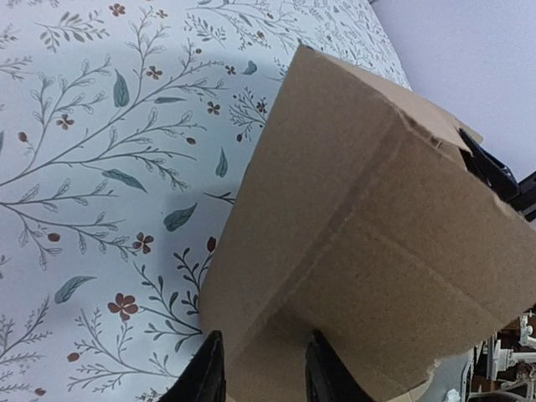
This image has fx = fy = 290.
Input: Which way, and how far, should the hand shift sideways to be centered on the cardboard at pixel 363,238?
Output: It comes to 2.5 cm to the right.
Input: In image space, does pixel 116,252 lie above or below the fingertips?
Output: In the photo, pixel 116,252 is above the fingertips.
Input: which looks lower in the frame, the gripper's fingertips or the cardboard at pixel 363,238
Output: The gripper's fingertips are lower in the frame.
